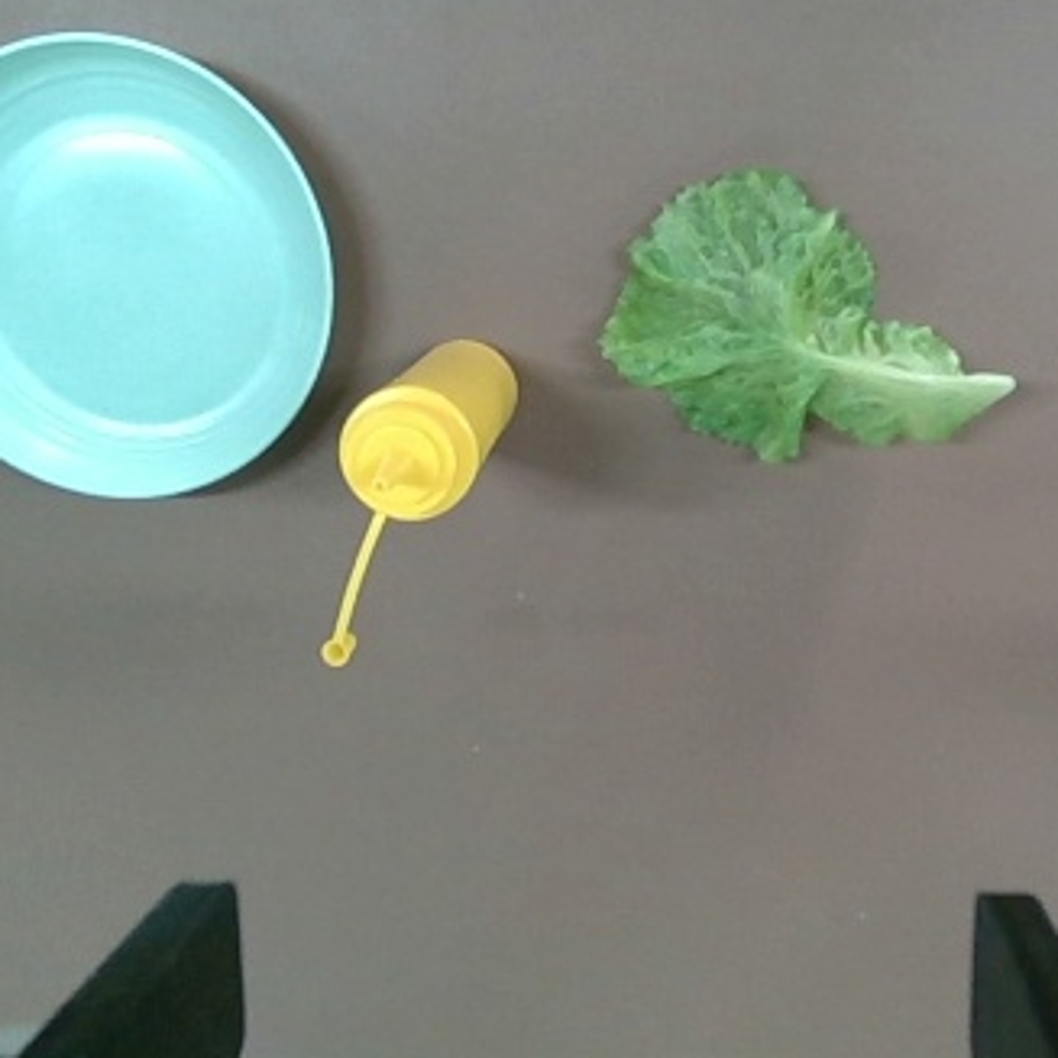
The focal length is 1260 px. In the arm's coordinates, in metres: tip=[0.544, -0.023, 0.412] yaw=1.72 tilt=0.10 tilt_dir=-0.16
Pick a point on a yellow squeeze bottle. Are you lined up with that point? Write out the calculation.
Yellow squeeze bottle: at (415, 441)
Going straight down, the gripper lands at: (694, 407)
Error right in the image ≈ -0.090 m
Error up in the image ≈ 0.014 m (as if seen from straight overhead; perspective puts the point's pixel below the landing spot)
Image right, in the arm's axes = (cos(yaw), sin(yaw)) = (cos(1.72), sin(1.72)) = (-0.149, 0.989)
Image up, in the arm's axes = (-sin(yaw), cos(yaw)) = (-0.989, -0.149)
Move = error right × image right + error up × image up = -0.090 × (-0.149, 0.989) + 0.014 × (-0.989, -0.149) = (0.000, -0.091) m
Target = tip + move = (0.544, -0.023) + (0.000, -0.091) = (0.544, -0.114) m
Distance to move = √(0.000² + (-0.091)²) = 0.091 m
Lined up (within 0.02 m)? 0.091 ≥ 0.02, so no
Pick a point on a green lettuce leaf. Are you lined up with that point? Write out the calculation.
Green lettuce leaf: at (745, 321)
Going straight down, the gripper lands at: (694, 407)
Error right in the image ≈ 0.023 m
Error up in the image ≈ 0.040 m
Image right, in the arm's axes = (cos(yaw), sin(yaw)) = (cos(1.72), sin(1.72)) = (-0.149, 0.989)
Image up, in the arm's axes = (-sin(yaw), cos(yaw)) = (-0.989, -0.149)
Move = error right × image right + error up × image up = 0.023 × (-0.149, 0.989) + 0.040 × (-0.989, -0.149) = (-0.043, 0.017) m
Target = tip + move = (0.544, -0.023) + (-0.043, 0.017) = (0.501, -0.006) m
Distance to move = √((-0.043)² + 0.017²) = 0.046 m
Lined up (within 0.02 m)? 0.046 ≥ 0.02, so no
